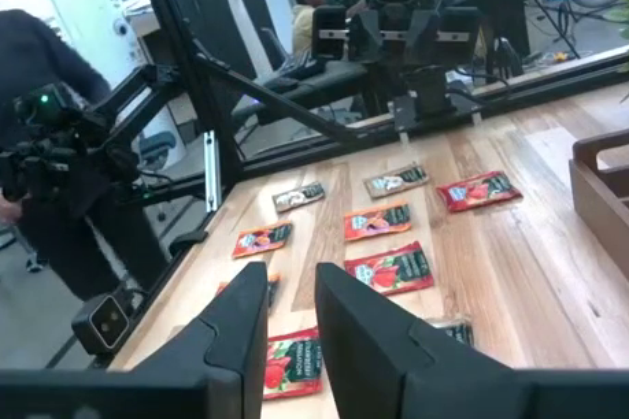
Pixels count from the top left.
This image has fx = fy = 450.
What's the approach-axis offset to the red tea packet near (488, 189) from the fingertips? 358 millimeters
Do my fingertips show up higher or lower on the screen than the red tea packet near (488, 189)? lower
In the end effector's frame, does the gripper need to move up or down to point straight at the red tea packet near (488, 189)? down
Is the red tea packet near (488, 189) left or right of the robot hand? right
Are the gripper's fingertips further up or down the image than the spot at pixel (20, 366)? up
